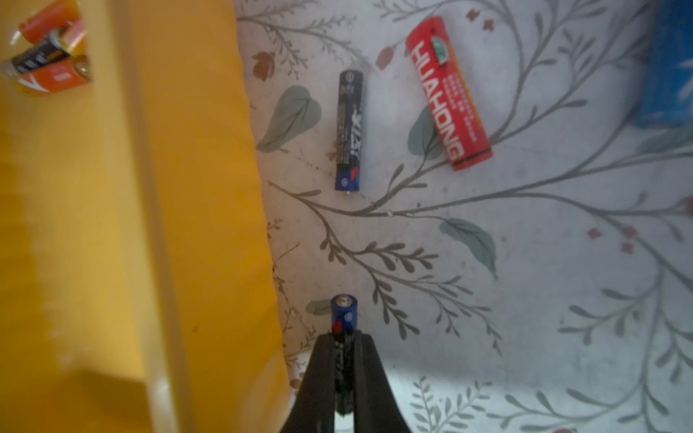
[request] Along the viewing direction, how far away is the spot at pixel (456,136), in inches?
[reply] Depth: 3.2 in.
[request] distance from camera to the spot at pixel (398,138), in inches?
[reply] 3.8 in from the camera.
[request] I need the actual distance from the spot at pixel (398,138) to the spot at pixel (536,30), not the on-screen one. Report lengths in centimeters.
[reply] Just about 5.7 cm.
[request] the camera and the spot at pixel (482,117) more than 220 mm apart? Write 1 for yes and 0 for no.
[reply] 0
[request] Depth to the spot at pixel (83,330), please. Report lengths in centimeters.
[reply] The camera is 13.8 cm from the spot at pixel (83,330).
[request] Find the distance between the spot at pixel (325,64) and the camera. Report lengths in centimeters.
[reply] Its depth is about 10.1 cm.
